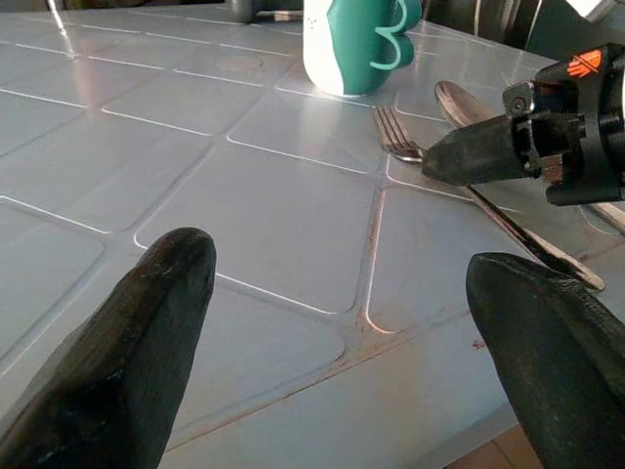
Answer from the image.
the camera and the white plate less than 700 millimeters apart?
Not in frame.

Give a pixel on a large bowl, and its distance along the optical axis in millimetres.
Not found.

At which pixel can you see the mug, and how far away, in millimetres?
(357, 45), 293 millimeters

